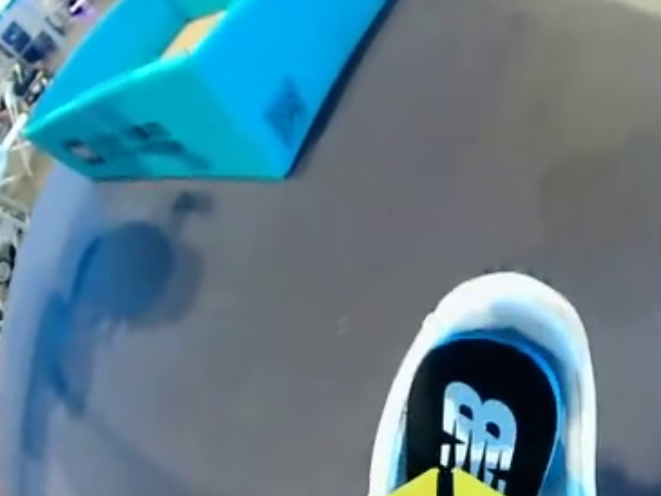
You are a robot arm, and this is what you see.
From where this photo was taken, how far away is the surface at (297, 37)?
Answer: 27 centimetres
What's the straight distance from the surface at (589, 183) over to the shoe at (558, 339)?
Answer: 17 centimetres
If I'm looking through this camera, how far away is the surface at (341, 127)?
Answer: 31 centimetres
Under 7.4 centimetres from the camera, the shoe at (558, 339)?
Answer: no
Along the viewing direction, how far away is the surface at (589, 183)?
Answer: 22 centimetres
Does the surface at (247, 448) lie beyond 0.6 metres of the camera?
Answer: no
